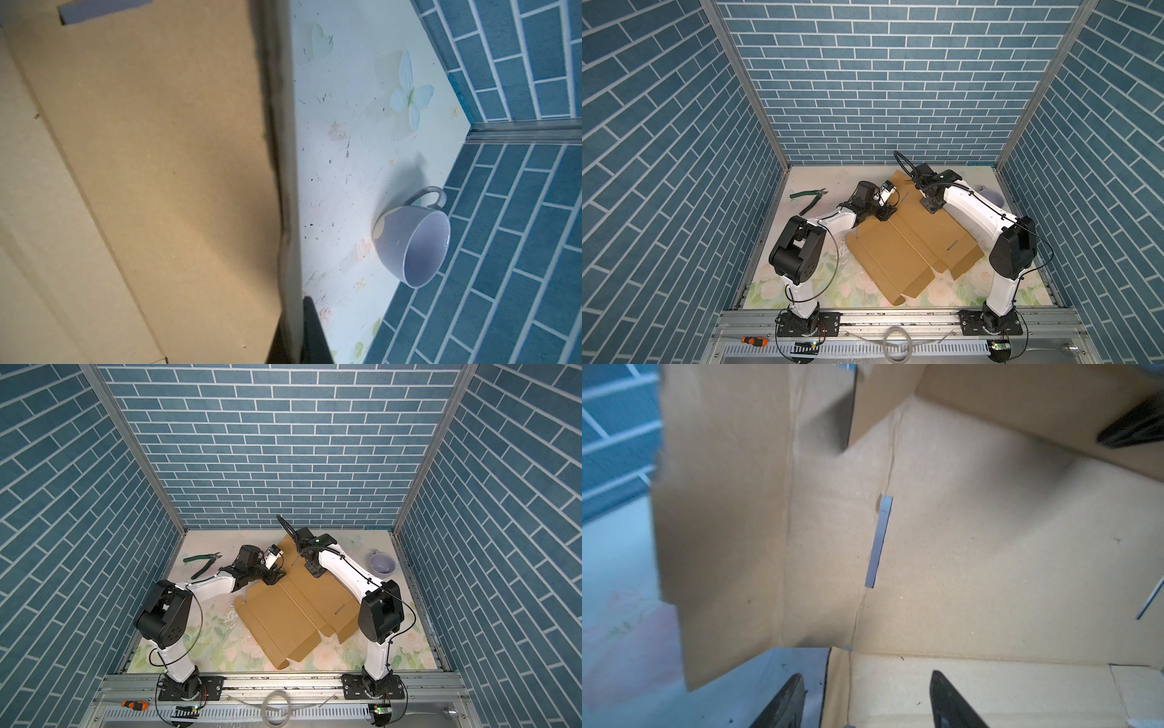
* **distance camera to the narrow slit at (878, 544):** 142 millimeters
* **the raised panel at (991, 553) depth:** 153 millimeters
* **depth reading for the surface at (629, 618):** 201 millimeters
